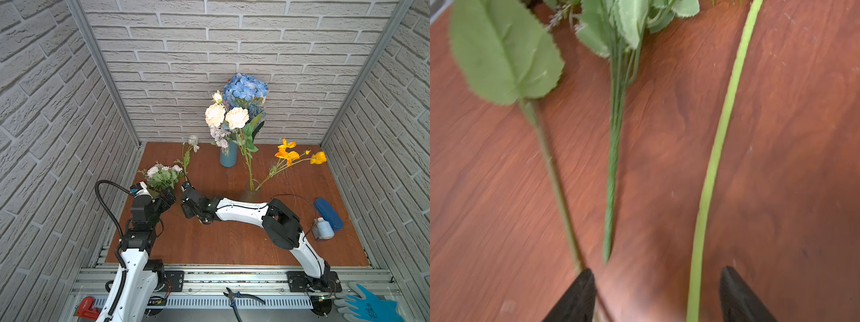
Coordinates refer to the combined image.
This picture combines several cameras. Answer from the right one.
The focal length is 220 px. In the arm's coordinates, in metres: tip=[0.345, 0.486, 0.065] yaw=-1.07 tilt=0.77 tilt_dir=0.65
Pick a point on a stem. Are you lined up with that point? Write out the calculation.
Stem: pixel (712, 167)
Where the gripper would land if it went straight down: (665, 262)
Offset right in the picture ≈ 0.033 m
Offset up in the picture ≈ 0.057 m
Picture right, in the arm's axes = (cos(yaw), sin(yaw)) = (cos(-1.07), sin(-1.07)) = (0.480, -0.877)
Picture up, in the arm's axes = (-sin(yaw), cos(yaw)) = (0.877, 0.480)
Move = offset right * picture right + offset up * picture up = 0.033 * (0.480, -0.877) + 0.057 * (0.877, 0.480) = (0.066, -0.002) m
Goal = tip + move = (0.345, 0.486) + (0.066, -0.002) = (0.411, 0.484) m
Length of the move = sqrt(0.066^2 + (-0.002)^2) = 0.066 m
Lined up (within 0.02 m)? 0.066 >= 0.02, so no
